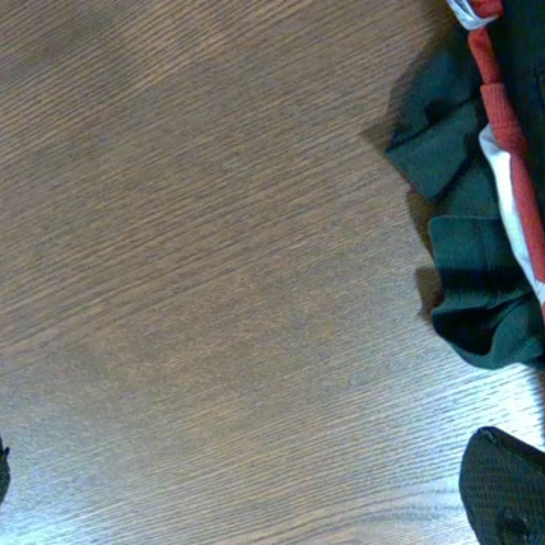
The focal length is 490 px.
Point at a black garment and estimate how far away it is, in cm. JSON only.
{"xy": [488, 320], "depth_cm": 23.9}
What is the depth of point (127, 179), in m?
0.26
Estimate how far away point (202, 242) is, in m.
0.26
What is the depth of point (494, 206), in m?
0.23
